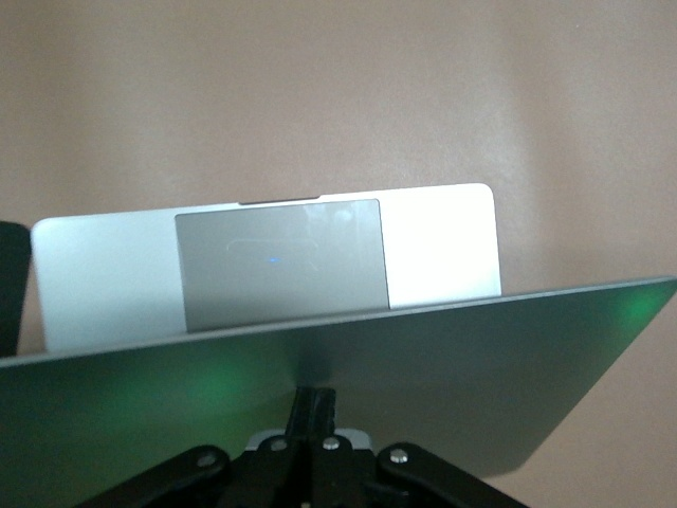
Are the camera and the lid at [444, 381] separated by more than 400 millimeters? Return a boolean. False
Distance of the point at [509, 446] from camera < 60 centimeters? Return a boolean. True
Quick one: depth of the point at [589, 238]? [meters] 0.313 meters
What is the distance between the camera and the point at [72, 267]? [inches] 10.0 inches
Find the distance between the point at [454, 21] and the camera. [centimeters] 29.6 centimeters
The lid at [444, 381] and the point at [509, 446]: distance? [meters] 0.110 meters
